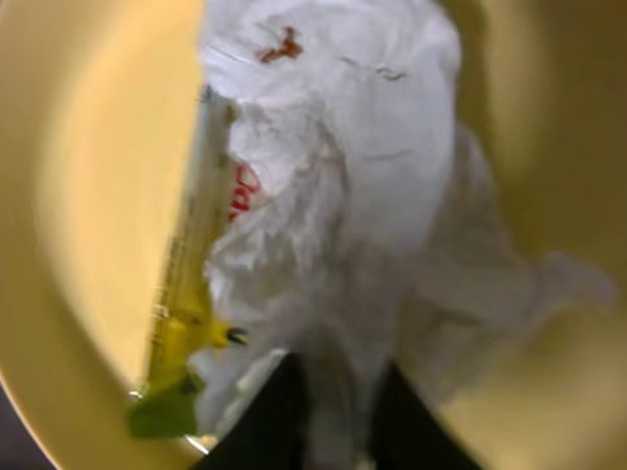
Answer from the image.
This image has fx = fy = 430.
Check: the point at (473, 54) nearer than 200mm to camera? (Y/N)
Answer:
Y.
Estimate the real-world distance between the point at (213, 48) and the point at (327, 80). Give it in mm. Digits only.
Answer:
27
Give me the depth of the point at (188, 124). Give it in mm. Digits only.
Answer:
110
Estimate depth: the point at (213, 48). Give it in mm. Digits only.
Answer:
93
